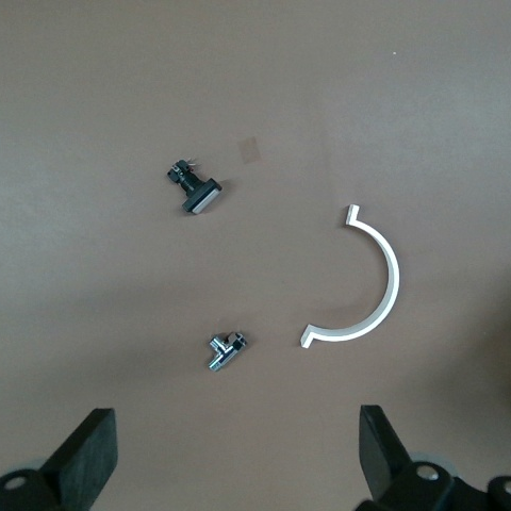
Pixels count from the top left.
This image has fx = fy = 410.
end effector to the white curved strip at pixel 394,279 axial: 0.370 meters
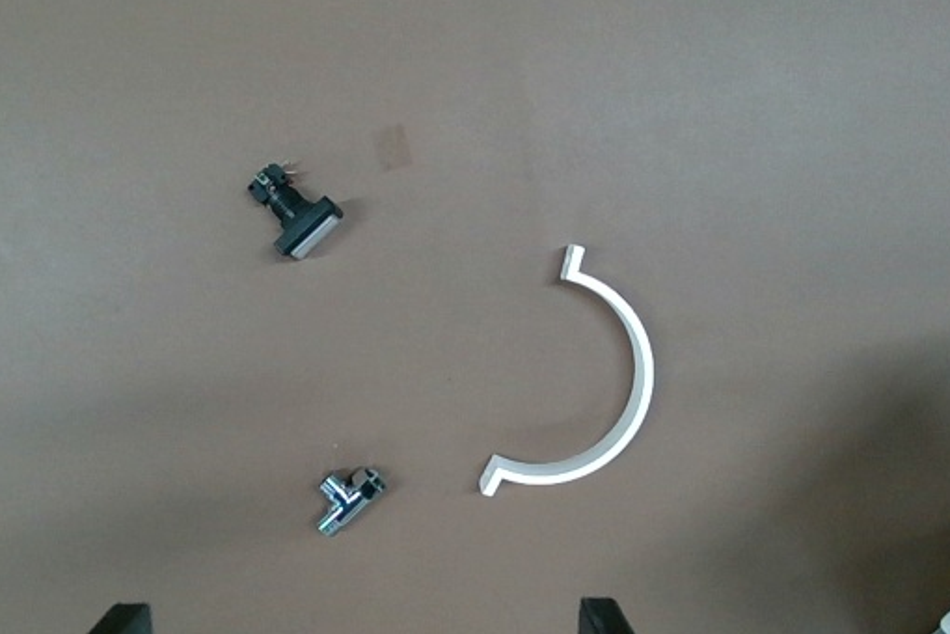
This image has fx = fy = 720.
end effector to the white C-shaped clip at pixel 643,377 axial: 0.370 meters
